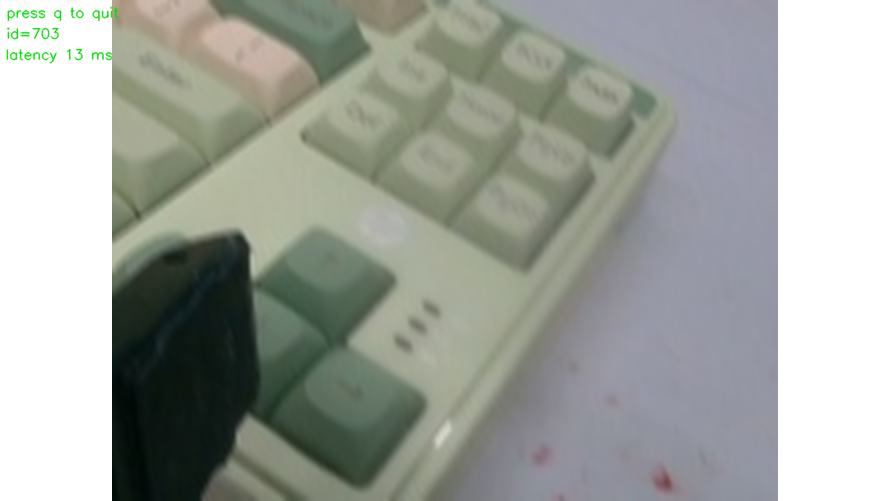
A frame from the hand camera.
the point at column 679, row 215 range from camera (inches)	8.9
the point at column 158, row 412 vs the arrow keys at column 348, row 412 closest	point at column 158, row 412
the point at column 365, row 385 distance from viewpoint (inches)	4.9
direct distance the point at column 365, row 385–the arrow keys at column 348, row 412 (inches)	0.2
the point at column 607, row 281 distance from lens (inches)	7.8
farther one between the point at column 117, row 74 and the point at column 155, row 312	point at column 117, row 74
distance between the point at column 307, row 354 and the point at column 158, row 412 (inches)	2.3
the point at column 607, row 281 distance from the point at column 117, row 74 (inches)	5.0
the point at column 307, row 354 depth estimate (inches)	5.1
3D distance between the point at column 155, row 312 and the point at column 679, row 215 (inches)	7.2
